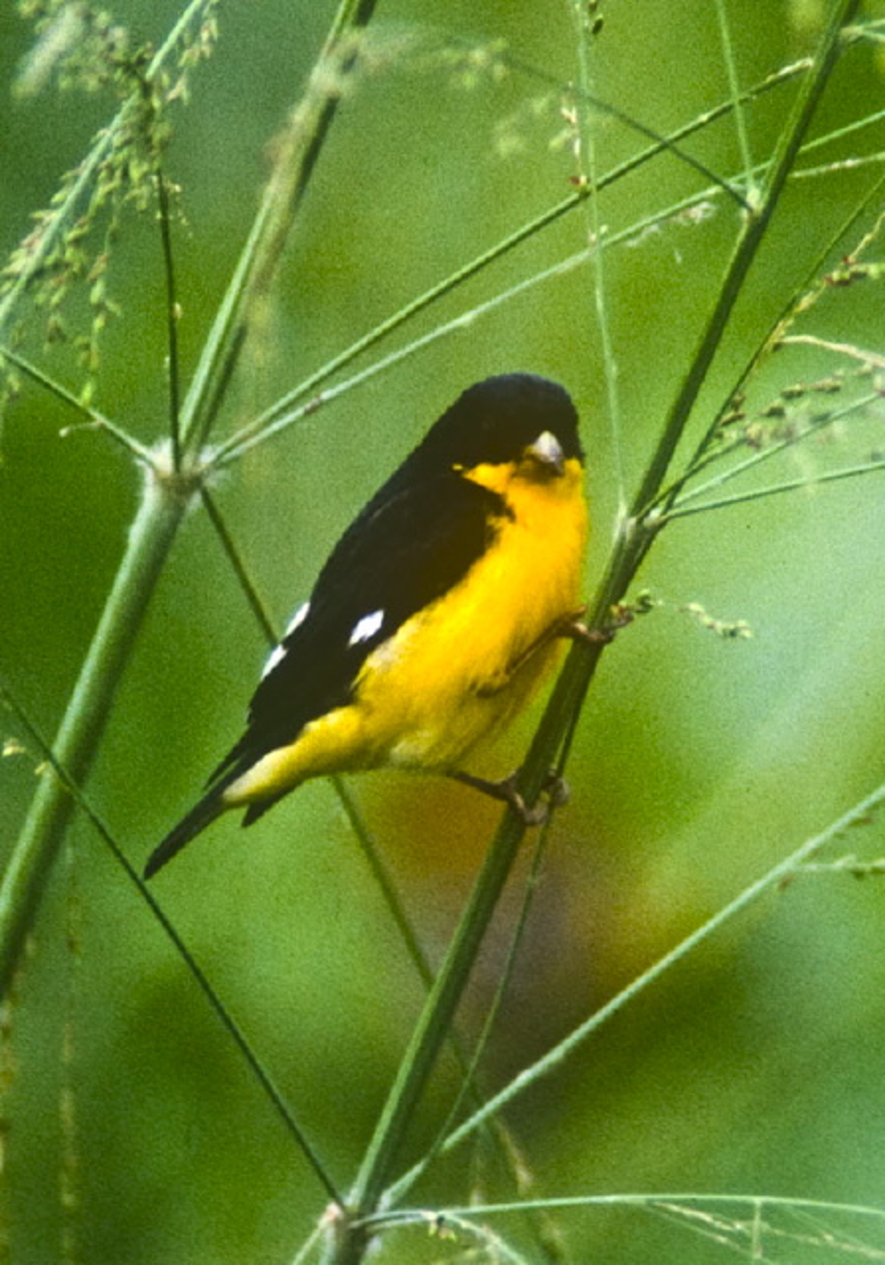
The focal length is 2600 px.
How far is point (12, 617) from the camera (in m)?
0.488
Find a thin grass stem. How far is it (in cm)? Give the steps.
Location: (172, 319)
Edges: (160, 168), (176, 469)
Size in the image = sqrt((176 - 160)^2 + (469 - 168)^2) = 301 px
Physical size: about 4.3 cm
Distance = focal length * physical size / size in the image = 2600 * 4.3 / 301 = 37.1 cm
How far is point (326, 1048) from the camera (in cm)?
49.3
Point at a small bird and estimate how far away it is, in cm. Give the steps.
Location: (425, 611)
Edges: (149, 876), (575, 414)
Size in the image = sqrt((575 - 149)^2 + (876 - 414)^2) = 628 px
Physical size: about 11.2 cm
Distance = focal length * physical size / size in the image = 2600 * 11.2 / 628 = 46.4 cm
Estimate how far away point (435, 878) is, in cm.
45.6
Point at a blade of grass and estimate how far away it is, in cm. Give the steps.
Location: (494, 257)
Edges: (216, 453), (808, 62)
Size in the image = sqrt((808 - 216)^2 + (453 - 62)^2) = 709 px
Physical size: about 11.1 cm
Distance = focal length * physical size / size in the image = 2600 * 11.1 / 709 = 40.7 cm
